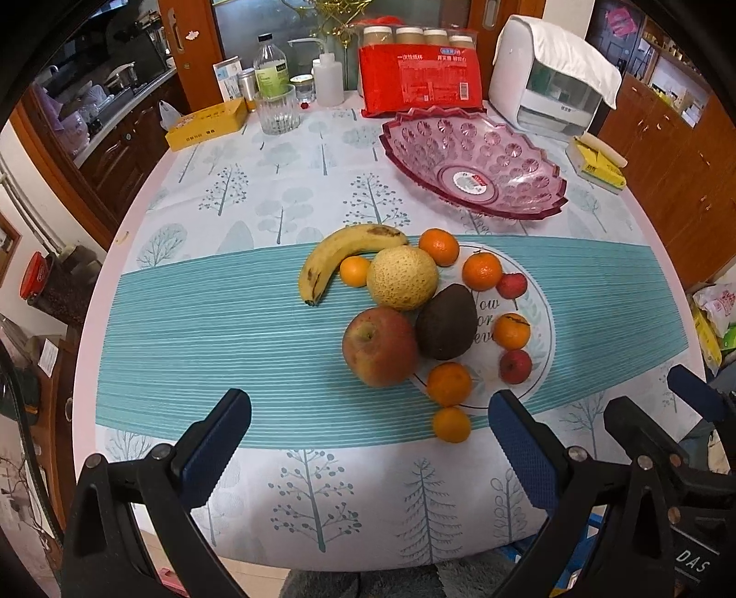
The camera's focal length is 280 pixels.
[INFO] the spot at (411, 283) vs the spot at (275, 115) nearer: The spot at (411, 283).
[INFO] the spot at (247, 328) distance from the spot at (275, 115): 40.7 cm.
[INFO] line length the spot at (399, 399) to the spot at (359, 382): 4.1 cm.
[INFO] the spot at (399, 399) range from camera: 25.5 cm.
